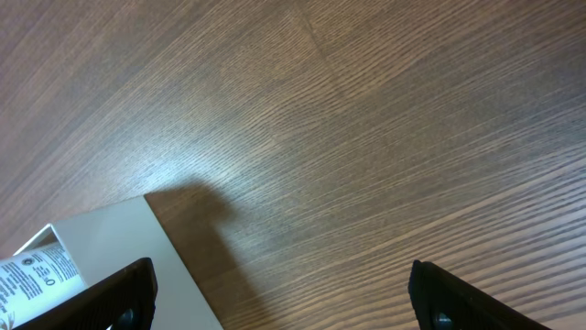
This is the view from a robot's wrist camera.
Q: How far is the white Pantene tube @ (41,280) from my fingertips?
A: 25.6 cm
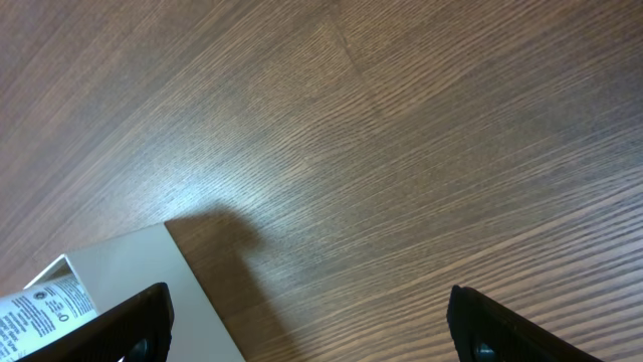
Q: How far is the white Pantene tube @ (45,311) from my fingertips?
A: 25.8 cm
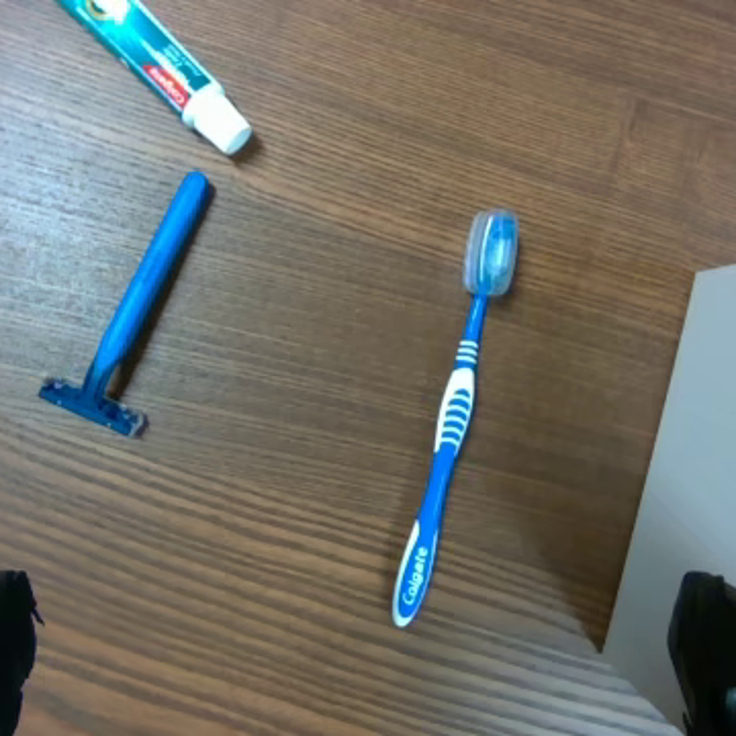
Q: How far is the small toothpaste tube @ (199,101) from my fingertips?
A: 23.1 cm
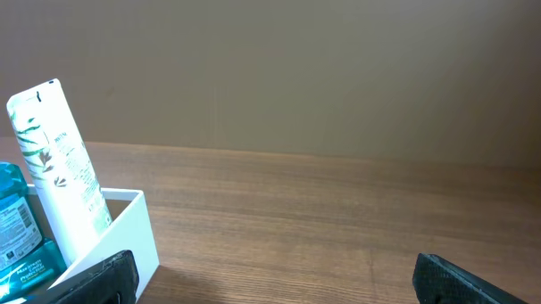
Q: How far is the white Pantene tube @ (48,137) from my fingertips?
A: 22.3 cm
